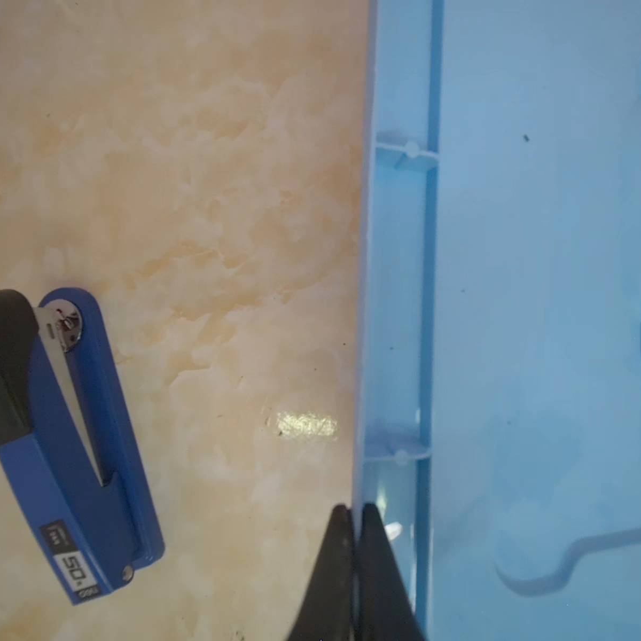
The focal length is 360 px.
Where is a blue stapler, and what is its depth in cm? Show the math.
Pixel: (75, 444)
Edges: (7, 289), (93, 599)
Size in the image = √((93 - 7)² + (599 - 289)²) = 322 px
Real size ≈ 14.3 cm
Depth = focal length · real size / size in the image = 360 · 14.3 / 322 = 16.0 cm
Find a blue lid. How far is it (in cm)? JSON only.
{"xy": [575, 278], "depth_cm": 12.1}
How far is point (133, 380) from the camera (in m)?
0.207
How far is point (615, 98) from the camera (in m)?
0.126
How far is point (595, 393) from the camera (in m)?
0.122
